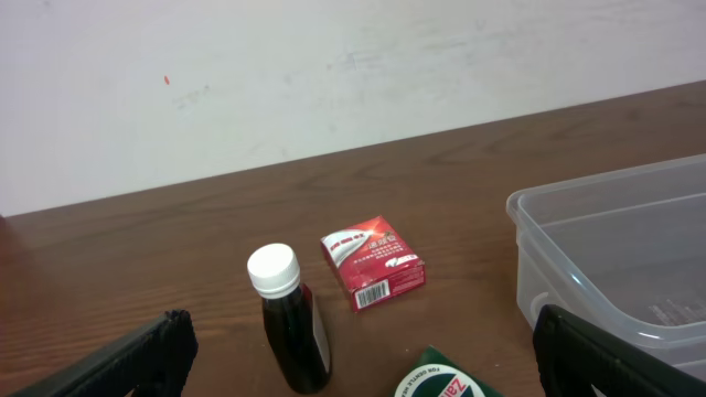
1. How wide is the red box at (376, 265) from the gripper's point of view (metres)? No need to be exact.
roughly 0.07m
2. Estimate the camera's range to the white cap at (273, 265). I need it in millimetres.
roughly 220mm
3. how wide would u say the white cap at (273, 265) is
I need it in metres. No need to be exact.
roughly 0.03m
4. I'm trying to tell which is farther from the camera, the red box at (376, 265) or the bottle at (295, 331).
the red box
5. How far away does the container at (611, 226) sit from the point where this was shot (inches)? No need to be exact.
roughly 11in
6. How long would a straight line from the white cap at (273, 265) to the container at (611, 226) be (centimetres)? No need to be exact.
roughly 26cm
